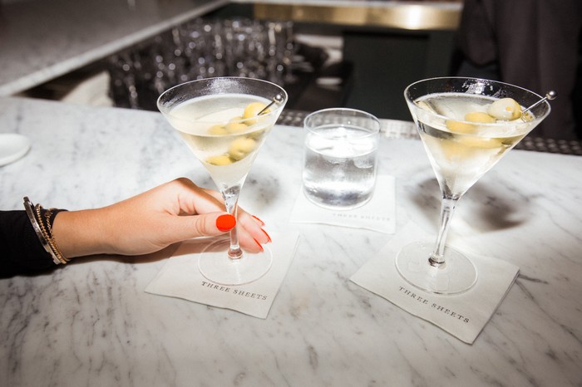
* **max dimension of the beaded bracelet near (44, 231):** 6.1 cm.
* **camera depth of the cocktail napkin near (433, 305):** 45.5 cm.
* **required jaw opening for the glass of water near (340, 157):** 6.7 cm.
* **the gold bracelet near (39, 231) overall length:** 6.0 cm.
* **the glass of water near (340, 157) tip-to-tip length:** 9.5 cm.
